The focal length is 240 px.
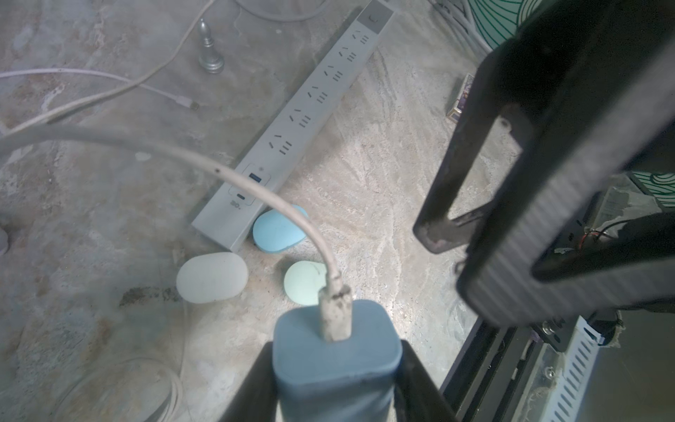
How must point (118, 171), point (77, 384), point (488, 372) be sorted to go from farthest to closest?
point (488, 372) > point (118, 171) > point (77, 384)

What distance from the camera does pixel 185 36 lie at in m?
0.31

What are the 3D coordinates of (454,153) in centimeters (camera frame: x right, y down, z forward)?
(4.7, -2.3, 9.3)

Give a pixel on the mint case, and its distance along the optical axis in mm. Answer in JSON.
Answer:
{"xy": [304, 283], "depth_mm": 232}

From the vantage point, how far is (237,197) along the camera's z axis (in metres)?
0.23

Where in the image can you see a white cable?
(218, 169)

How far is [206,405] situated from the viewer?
21.0cm

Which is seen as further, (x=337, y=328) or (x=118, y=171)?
(x=118, y=171)

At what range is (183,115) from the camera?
0.28m

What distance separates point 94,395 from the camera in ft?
0.64

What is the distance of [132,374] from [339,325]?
24.0 centimetres

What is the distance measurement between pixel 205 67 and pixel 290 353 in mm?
340

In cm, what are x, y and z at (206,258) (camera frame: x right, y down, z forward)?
(-11.6, 3.7, 21.7)

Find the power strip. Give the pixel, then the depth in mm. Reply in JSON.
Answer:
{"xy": [318, 98], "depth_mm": 291}

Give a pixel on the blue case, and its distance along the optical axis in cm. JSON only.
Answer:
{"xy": [280, 234], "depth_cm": 23.9}

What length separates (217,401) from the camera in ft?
0.70

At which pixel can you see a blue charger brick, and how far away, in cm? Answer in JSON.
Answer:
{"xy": [333, 358], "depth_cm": 6.9}

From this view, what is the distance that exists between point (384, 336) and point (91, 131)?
1.123 ft

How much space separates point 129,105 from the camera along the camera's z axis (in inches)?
10.46

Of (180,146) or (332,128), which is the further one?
(332,128)

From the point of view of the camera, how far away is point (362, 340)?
74 millimetres

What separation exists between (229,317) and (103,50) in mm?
324
